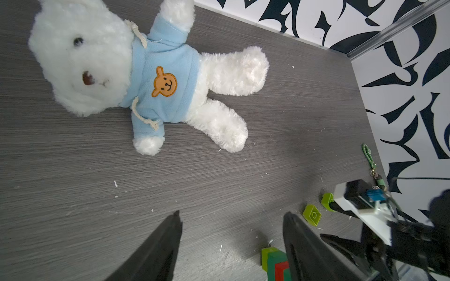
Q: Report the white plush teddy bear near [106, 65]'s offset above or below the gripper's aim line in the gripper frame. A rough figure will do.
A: Up 7 cm.
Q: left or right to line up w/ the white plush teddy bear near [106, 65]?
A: Left.
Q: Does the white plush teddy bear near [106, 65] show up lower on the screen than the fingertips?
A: No.
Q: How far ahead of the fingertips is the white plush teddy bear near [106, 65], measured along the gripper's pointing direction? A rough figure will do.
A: Roughly 13 cm.
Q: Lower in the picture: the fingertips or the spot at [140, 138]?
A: The fingertips.
